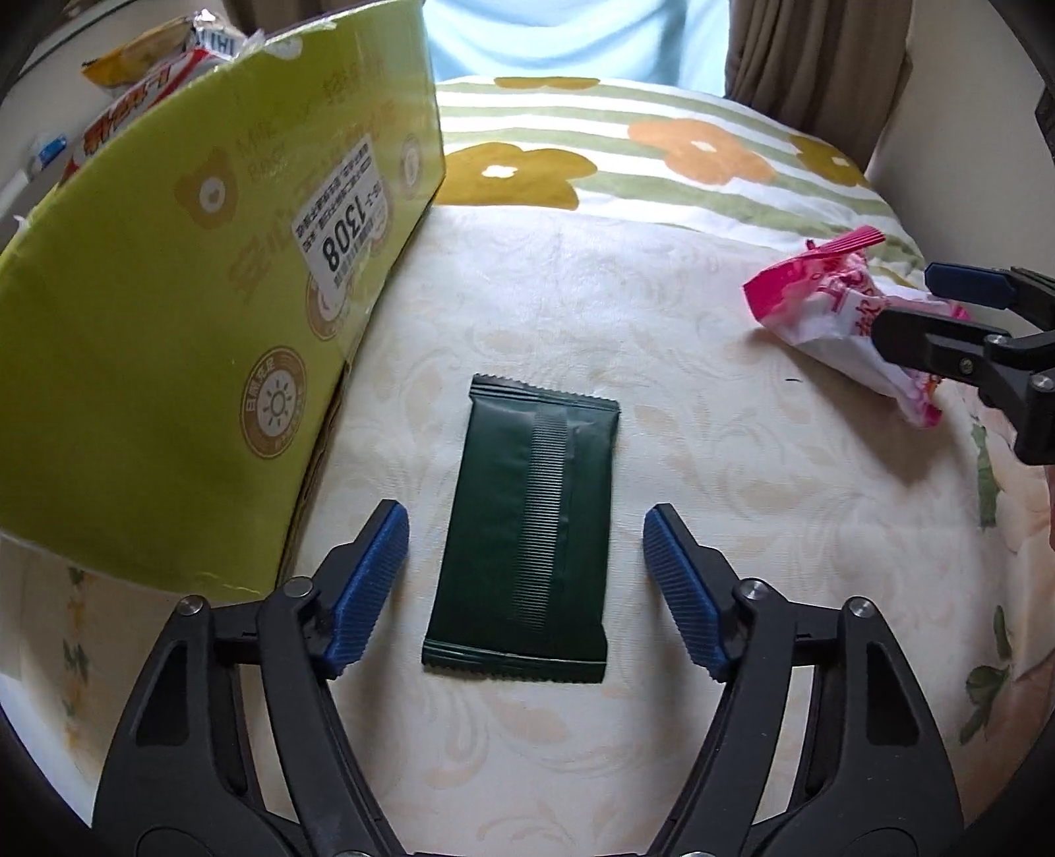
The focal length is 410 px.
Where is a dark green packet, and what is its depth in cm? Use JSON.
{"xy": [518, 605], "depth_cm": 11.2}
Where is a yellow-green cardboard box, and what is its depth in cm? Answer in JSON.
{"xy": [203, 304], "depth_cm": 6.7}
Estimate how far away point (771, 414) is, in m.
0.143
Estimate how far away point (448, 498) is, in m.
0.137
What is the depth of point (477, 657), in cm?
10.4
